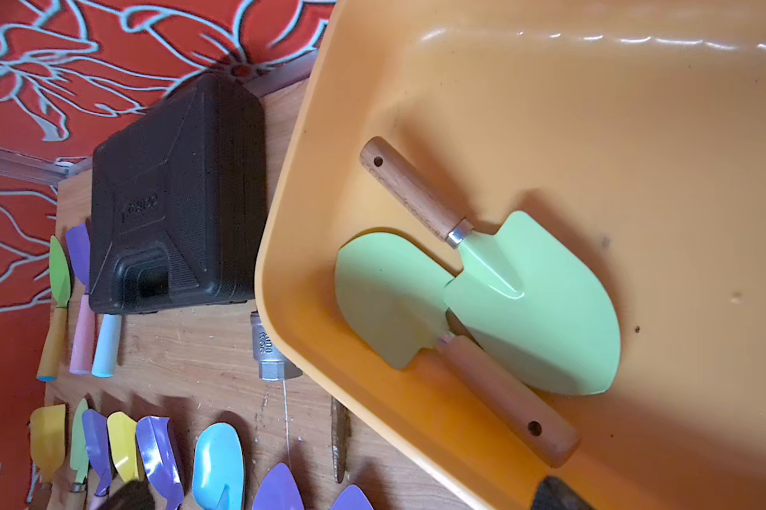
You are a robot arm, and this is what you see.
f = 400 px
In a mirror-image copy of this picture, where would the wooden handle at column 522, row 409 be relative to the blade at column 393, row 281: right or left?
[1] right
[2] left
[2] left
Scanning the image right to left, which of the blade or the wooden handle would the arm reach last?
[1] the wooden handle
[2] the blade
[2] the blade
